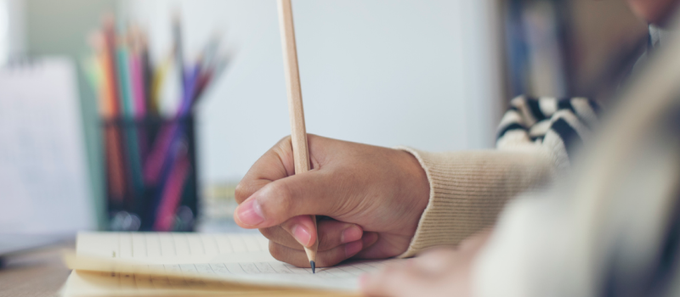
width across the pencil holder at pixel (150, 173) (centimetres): 8.5
